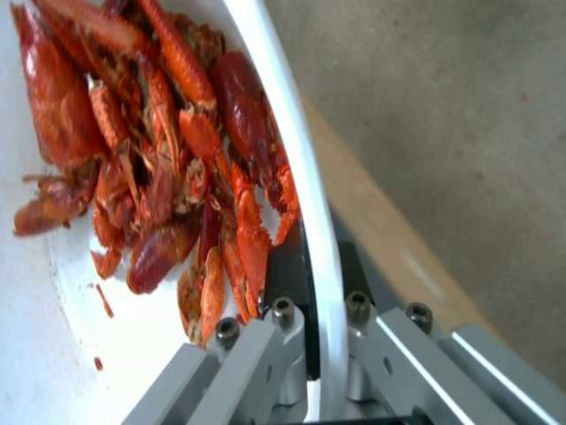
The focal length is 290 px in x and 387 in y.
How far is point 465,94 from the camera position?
74.7cm

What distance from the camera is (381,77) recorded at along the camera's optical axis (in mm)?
853

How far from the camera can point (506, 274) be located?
0.751 meters

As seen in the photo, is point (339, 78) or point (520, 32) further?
point (339, 78)

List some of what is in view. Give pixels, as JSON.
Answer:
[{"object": "container wall", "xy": [306, 195]}]

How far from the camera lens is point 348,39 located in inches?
34.98

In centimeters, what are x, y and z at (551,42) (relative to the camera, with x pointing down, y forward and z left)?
(-28.9, 65.8, -61.5)

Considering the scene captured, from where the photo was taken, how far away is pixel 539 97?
678mm

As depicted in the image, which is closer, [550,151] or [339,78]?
[550,151]

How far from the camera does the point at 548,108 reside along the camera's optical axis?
0.673m

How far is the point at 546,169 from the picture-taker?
0.686 m

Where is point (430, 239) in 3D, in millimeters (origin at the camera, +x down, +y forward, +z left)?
(61, 832, -426)

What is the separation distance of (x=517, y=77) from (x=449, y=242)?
344mm

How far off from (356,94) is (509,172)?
43.5 centimetres

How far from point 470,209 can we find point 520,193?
0.360 ft

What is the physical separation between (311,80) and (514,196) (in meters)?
0.627

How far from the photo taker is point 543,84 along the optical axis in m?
0.672
